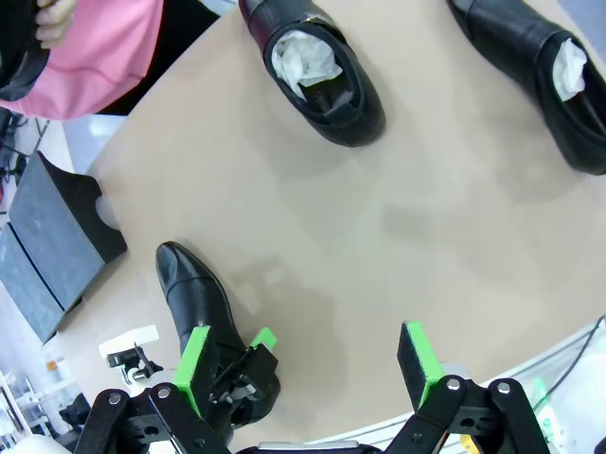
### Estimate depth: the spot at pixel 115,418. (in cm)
approximately 7.7 cm

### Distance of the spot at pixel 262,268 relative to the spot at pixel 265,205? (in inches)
approximately 3.2 in

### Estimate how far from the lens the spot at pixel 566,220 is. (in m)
approximately 0.293 m

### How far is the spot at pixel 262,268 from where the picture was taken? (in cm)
approximately 44.0 cm

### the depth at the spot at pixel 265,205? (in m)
approximately 0.427 m

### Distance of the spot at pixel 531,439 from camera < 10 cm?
yes

